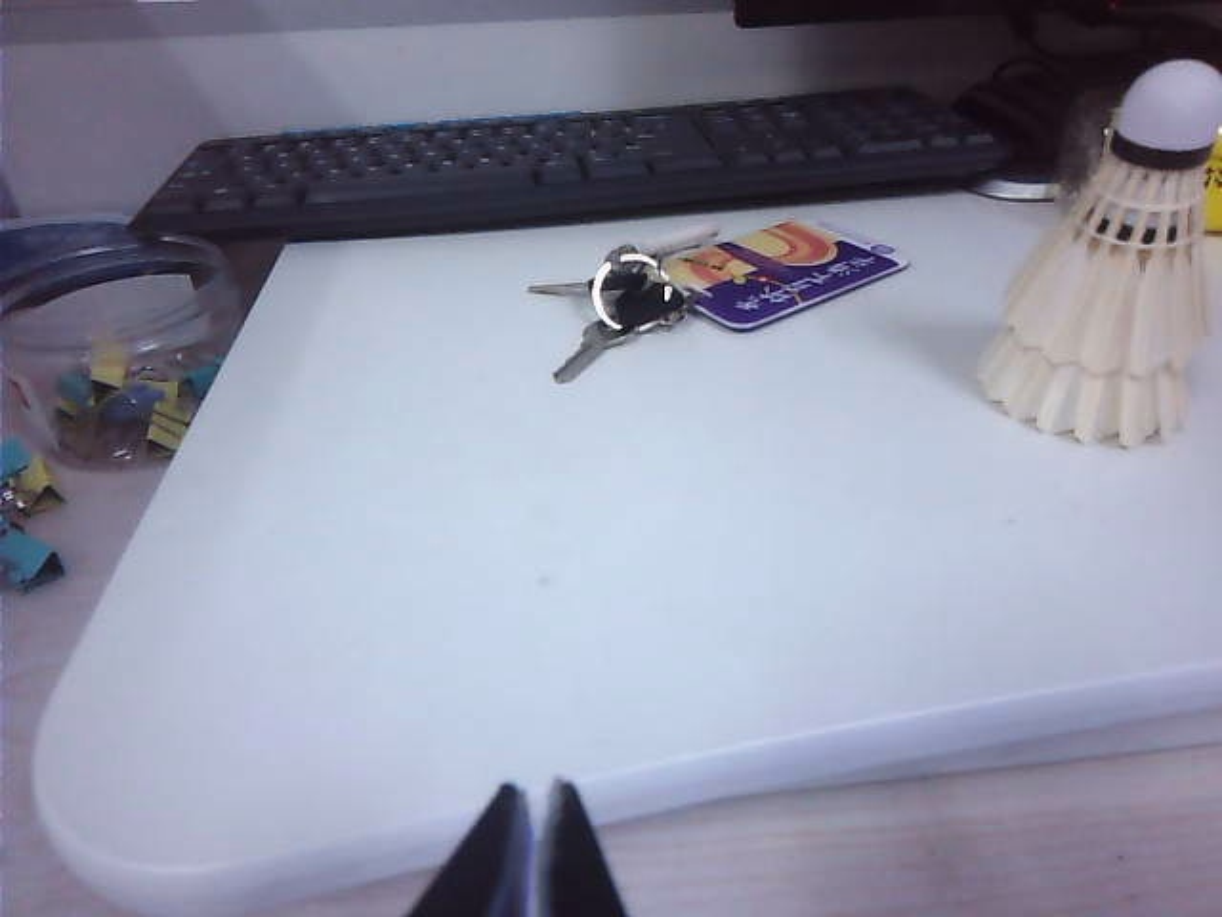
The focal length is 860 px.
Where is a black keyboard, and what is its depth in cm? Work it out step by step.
Position in the image: (388, 180)
Opposite edges: (151, 197), (991, 135)
Size in pixels = sqrt((991 - 151)^2 + (197 - 135)^2) = 842 px
True size: about 43.4 cm
Distance from the camera = focal length * true size / size in pixels = 860 * 43.4 / 842 = 44.3 cm
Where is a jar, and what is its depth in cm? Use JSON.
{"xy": [121, 319], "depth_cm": 37.7}
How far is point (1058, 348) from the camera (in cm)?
28.0
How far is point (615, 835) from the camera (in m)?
0.239
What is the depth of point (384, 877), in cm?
18.6
